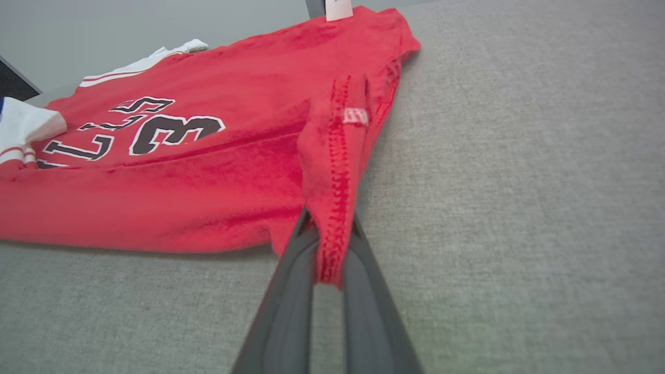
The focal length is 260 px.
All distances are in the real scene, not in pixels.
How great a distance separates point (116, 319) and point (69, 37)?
92.0 centimetres

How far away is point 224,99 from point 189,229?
0.11 m

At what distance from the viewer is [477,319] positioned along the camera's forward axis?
92 mm

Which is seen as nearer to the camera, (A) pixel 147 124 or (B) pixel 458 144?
(B) pixel 458 144

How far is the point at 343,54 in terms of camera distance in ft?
0.64

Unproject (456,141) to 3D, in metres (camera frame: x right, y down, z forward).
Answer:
(0.069, -0.023, 0.139)

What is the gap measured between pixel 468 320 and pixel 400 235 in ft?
0.13

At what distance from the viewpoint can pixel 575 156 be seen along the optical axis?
0.12 m

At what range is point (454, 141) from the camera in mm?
139

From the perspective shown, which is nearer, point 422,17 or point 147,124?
point 147,124

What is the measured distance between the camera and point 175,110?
20.7 centimetres

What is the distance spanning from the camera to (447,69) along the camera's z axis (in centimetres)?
17.9

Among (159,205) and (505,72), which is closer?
(159,205)

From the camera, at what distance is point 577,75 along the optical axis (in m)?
0.15

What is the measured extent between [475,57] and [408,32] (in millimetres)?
56

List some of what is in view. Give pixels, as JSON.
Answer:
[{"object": "cloth", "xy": [332, 228]}]

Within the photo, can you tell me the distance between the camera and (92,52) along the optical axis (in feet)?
2.21

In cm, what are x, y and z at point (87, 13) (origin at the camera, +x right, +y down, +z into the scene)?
(-60.3, -42.0, 58.8)
